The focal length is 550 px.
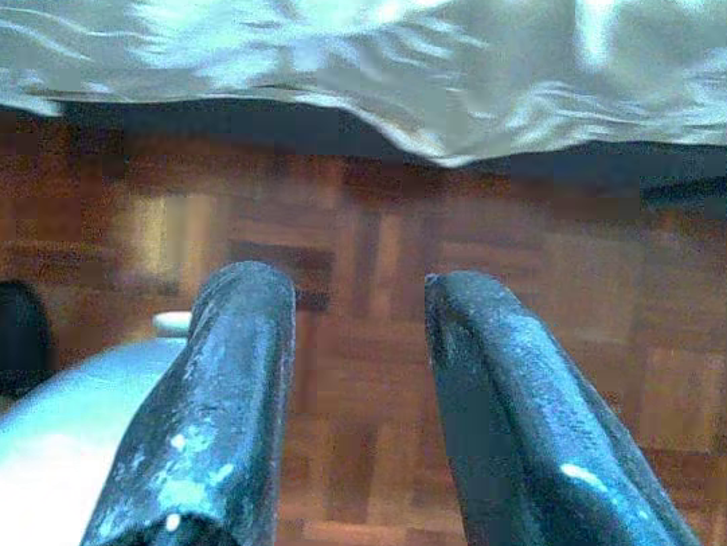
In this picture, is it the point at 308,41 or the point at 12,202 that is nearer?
the point at 308,41

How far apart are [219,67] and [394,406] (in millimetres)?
491

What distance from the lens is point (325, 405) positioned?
68.9cm

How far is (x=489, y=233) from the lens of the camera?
0.685 metres

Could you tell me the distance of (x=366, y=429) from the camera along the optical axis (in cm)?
69.7

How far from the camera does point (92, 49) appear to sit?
1.009ft

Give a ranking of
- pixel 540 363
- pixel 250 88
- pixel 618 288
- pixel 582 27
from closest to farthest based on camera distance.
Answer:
pixel 540 363 < pixel 582 27 < pixel 250 88 < pixel 618 288

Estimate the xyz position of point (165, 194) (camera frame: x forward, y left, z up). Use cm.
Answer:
(63.7, 24.2, 9.6)

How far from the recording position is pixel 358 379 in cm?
68.7

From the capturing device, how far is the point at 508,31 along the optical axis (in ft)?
0.939

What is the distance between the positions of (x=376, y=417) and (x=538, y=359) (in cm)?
65.3

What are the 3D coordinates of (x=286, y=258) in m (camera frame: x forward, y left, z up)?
(0.662, 0.097, 0.018)

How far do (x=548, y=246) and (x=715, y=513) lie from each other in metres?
0.449

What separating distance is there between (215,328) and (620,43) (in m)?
0.298

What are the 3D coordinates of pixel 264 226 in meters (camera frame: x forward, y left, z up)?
(0.654, 0.125, 0.057)

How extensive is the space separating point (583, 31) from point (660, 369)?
60.2 cm

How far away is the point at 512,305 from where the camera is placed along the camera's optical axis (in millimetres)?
78

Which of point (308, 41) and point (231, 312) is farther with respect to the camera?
point (308, 41)

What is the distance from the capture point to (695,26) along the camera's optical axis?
279 mm

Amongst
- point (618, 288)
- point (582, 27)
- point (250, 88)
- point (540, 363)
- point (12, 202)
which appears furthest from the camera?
point (618, 288)

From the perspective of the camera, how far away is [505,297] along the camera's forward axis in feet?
0.263

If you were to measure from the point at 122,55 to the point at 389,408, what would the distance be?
51.9 cm
